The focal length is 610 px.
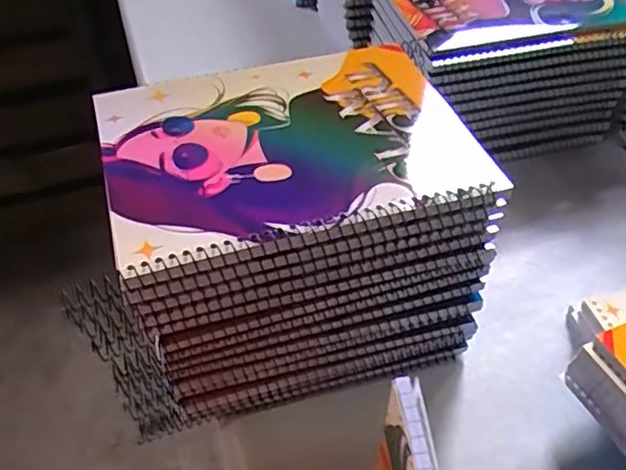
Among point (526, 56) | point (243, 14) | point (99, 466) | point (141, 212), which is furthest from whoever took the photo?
point (99, 466)

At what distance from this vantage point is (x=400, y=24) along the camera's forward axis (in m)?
0.529

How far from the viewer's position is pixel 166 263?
0.898ft

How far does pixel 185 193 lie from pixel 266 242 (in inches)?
2.11

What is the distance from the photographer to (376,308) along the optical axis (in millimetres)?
356

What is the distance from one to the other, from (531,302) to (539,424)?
0.097 m

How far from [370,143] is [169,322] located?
0.143 metres

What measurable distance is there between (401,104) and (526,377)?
0.208 m

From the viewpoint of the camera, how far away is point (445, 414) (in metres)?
0.398

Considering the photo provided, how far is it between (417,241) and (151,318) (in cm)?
14.0

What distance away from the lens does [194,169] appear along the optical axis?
1.032ft

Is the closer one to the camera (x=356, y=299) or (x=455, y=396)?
(x=356, y=299)

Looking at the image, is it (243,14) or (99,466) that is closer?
(243,14)

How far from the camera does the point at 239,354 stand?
13.63 inches

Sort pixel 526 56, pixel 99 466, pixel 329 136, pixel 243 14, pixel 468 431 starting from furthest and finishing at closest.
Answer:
pixel 99 466 > pixel 243 14 > pixel 526 56 > pixel 468 431 > pixel 329 136

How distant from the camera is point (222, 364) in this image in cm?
34.8

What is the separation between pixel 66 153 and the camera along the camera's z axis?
55.80 inches

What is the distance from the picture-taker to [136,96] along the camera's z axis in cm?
36.0

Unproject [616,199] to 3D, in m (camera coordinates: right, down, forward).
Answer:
(0.270, -0.032, 0.538)

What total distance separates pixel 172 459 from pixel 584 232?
3.058ft

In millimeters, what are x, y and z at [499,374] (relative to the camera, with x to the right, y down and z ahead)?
(129, 96, 418)

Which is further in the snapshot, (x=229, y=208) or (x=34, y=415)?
(x=34, y=415)

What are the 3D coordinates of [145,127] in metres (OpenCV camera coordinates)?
(-0.094, -0.060, 0.339)
